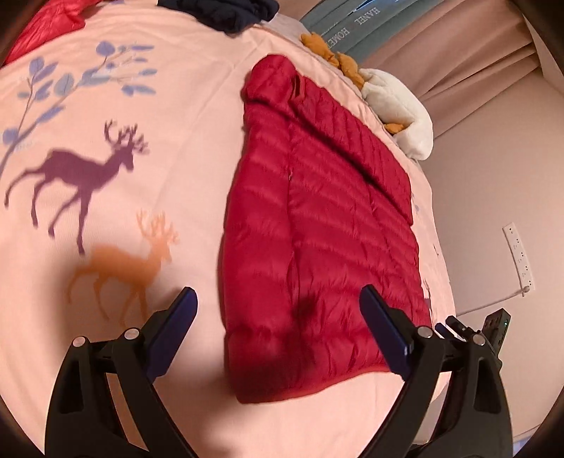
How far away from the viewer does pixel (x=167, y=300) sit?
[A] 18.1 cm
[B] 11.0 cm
[B] 11.0 cm
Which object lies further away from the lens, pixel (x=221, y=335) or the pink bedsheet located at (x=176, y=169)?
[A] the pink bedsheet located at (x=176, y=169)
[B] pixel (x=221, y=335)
[A] the pink bedsheet located at (x=176, y=169)
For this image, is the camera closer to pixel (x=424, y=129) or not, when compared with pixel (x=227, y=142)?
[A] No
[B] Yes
[A] No
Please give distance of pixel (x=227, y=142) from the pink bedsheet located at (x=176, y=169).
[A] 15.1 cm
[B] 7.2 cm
[B] 7.2 cm
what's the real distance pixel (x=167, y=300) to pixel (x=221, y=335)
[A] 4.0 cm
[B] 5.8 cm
[A] 4.0 cm
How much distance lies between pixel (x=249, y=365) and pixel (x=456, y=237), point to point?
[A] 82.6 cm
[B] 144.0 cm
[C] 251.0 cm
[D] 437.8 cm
[B] 144.0 cm
